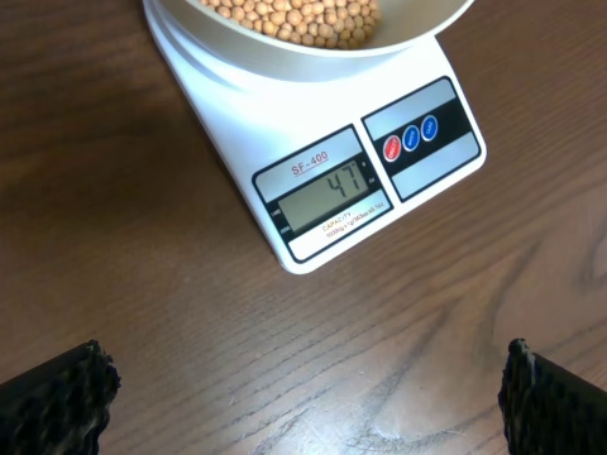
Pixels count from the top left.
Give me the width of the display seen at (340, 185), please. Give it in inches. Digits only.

0.7

